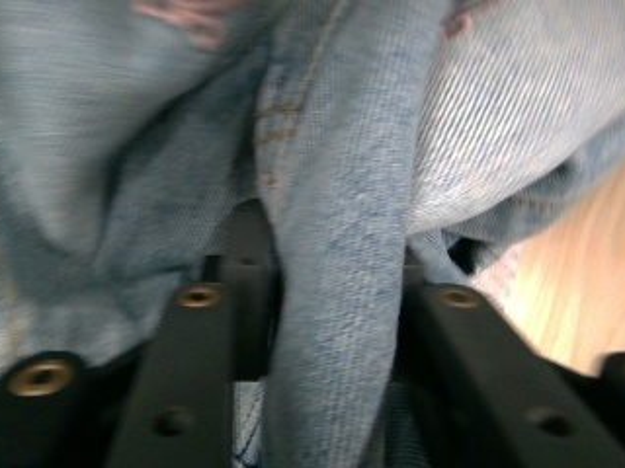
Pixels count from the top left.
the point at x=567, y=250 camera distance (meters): 0.169
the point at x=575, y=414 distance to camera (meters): 0.055
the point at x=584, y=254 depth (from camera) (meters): 0.169
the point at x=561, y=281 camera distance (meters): 0.165
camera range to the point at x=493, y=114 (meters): 0.083
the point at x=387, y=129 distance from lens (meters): 0.075
